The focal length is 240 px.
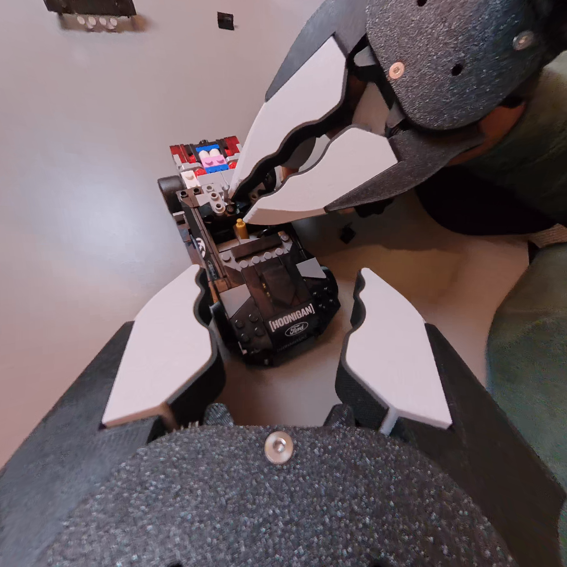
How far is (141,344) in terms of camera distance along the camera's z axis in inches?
2.99

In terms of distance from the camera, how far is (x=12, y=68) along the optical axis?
0.584 feet

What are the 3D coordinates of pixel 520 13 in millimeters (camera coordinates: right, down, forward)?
(86, -98, 86)

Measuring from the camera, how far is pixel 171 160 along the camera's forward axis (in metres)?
0.184

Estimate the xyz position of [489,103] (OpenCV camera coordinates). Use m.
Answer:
(0.082, -0.072, 0.095)

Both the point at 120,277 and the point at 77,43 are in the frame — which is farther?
the point at 77,43

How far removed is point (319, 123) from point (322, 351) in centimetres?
13.6

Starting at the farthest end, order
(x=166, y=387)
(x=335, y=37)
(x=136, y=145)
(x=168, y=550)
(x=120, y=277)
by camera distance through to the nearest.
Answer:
(x=136, y=145) → (x=120, y=277) → (x=335, y=37) → (x=166, y=387) → (x=168, y=550)

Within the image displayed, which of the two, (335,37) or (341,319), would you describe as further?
(341,319)

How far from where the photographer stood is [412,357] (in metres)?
0.074

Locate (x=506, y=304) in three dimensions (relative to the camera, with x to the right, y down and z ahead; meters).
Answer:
(0.196, 0.019, 0.210)

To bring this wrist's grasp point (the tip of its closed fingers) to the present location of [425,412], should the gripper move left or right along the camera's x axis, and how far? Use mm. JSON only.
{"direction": "right", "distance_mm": 37}

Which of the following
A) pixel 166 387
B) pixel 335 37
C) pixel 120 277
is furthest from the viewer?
pixel 120 277

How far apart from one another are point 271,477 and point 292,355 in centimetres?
11.4

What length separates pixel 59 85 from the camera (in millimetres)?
183

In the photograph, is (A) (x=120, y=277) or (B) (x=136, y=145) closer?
(A) (x=120, y=277)

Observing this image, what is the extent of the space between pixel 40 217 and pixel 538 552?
242 mm

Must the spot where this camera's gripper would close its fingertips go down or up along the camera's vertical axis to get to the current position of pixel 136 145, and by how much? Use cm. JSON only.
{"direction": "up", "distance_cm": 9.6}

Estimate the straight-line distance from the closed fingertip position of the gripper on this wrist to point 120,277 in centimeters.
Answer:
10.3

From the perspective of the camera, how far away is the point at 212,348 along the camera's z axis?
2.96 inches

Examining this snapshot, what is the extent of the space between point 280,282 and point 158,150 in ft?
0.485

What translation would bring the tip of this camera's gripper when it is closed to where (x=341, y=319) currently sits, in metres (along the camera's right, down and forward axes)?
(0.044, 0.036, 0.031)

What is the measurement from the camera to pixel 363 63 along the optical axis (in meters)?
0.108

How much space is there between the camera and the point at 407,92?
103 mm

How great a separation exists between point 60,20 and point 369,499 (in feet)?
1.211

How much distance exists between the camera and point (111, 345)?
0.075 meters

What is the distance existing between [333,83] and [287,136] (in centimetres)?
3.1
